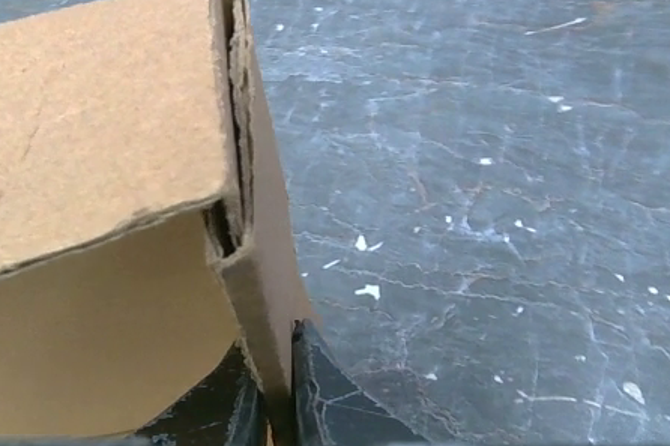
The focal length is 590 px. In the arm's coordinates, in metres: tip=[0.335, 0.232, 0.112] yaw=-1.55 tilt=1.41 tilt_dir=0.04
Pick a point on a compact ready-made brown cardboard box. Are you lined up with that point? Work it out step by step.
Compact ready-made brown cardboard box: at (48, 235)
Spot straight below the gripper: (279, 334)
Error right in the image ≈ -0.015 m
Error up in the image ≈ -0.021 m (measured in the arm's xy plane; from this camera angle, the point appears above the landing spot)
Image right, in the arm's axes = (cos(yaw), sin(yaw)) = (cos(-1.55), sin(-1.55)) = (0.021, -1.000)
Image up, in the arm's axes = (-sin(yaw), cos(yaw)) = (1.000, 0.021)
Move = error right × image right + error up × image up = -0.015 × (0.021, -1.000) + (-0.021) × (1.000, 0.021) = (-0.021, 0.015) m
New position = tip + move = (0.335, 0.232) + (-0.021, 0.015) = (0.314, 0.247) m
Length of the move = √((-0.021)² + 0.015²) = 0.026 m
Lined up (within 0.02 m)? 0.026 ≥ 0.02, so no
